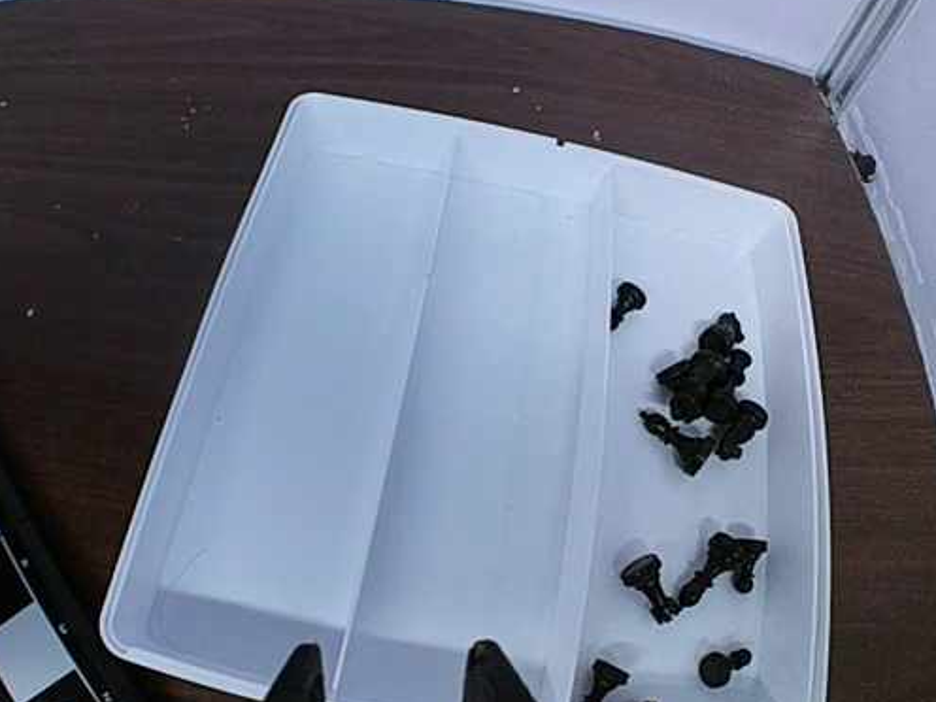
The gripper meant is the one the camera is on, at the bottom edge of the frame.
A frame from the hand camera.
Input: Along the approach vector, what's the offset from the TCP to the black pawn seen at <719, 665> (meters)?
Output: 0.077m
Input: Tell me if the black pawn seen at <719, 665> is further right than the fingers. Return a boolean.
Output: True
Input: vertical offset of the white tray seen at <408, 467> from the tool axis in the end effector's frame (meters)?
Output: 0.070m down
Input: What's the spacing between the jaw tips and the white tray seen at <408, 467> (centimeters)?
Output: 16.9cm
